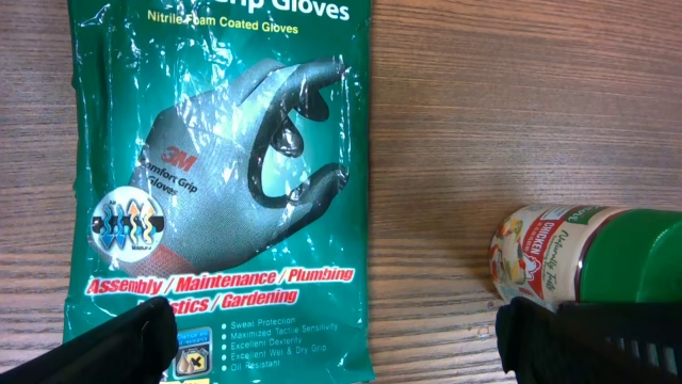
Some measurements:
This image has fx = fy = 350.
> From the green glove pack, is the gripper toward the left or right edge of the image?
Right
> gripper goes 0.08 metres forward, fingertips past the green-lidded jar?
Yes
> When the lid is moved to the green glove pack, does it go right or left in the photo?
Left
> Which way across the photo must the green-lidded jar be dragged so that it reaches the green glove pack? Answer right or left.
Left
